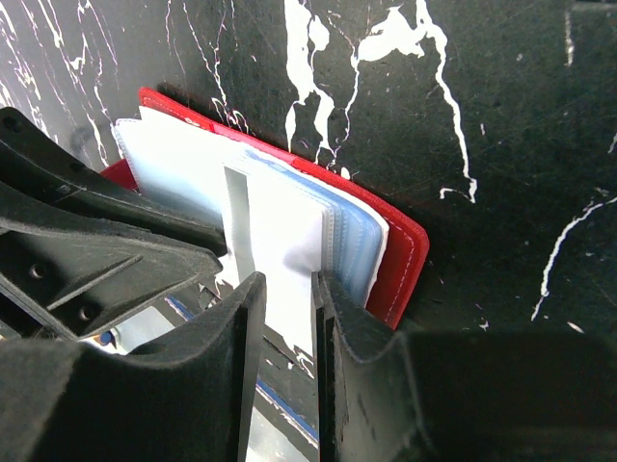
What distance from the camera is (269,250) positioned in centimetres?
16.3

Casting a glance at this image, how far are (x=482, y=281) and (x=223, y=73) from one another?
118 millimetres

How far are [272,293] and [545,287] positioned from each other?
11.4 centimetres

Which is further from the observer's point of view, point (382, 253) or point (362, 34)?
point (382, 253)

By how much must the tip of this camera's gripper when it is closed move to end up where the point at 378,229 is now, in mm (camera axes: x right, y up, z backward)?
(30, 18, 27)

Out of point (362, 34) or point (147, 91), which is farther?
point (147, 91)

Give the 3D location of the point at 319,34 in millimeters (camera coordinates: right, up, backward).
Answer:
(3, 58, -108)

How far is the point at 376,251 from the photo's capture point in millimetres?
126

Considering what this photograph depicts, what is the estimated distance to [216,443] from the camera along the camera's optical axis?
0.072 metres

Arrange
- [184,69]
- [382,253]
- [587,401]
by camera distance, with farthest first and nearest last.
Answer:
[184,69], [382,253], [587,401]

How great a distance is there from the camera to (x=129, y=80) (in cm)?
19.9

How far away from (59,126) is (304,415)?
315 millimetres

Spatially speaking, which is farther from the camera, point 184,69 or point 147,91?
point 147,91

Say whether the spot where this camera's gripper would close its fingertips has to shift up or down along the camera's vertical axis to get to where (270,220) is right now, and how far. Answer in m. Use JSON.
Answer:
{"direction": "up", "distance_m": 0.022}

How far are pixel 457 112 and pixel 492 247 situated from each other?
39 millimetres

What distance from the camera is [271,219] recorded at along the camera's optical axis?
5.96 inches

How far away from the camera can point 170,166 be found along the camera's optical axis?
0.174 m

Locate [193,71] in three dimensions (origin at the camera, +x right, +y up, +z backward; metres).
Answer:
(-0.048, 0.068, -0.157)

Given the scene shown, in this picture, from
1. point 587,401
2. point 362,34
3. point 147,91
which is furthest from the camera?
point 147,91

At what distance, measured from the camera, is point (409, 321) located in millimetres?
143

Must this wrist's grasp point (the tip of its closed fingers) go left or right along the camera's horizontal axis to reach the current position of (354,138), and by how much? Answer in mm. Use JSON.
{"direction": "right", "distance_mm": 22}

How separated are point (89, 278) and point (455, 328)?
156 mm

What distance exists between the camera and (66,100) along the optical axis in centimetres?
28.2

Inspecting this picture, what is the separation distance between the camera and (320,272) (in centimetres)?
13.8

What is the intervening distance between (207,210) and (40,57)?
0.212 metres

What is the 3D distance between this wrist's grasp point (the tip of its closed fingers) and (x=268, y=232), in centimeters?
2.1

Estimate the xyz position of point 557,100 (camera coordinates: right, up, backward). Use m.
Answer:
(0.052, 0.028, -0.078)
